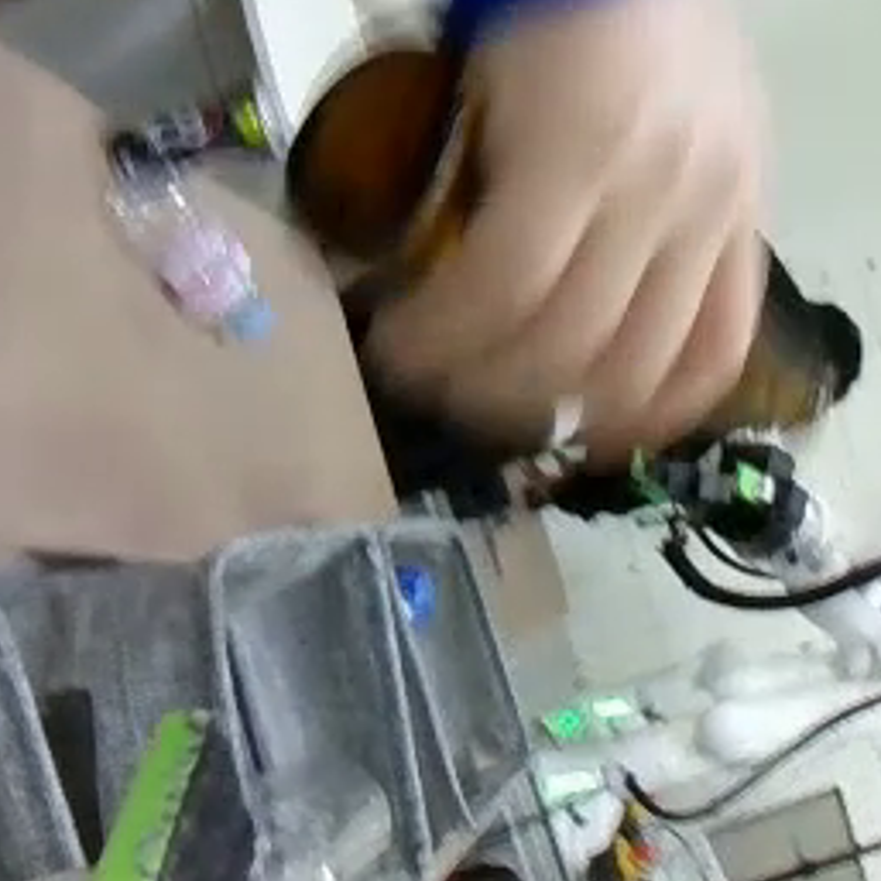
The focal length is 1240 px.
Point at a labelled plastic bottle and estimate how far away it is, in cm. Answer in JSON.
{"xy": [193, 255], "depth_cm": 79.9}
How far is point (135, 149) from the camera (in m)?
0.794
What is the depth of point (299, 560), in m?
0.633
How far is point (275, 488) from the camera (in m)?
0.922
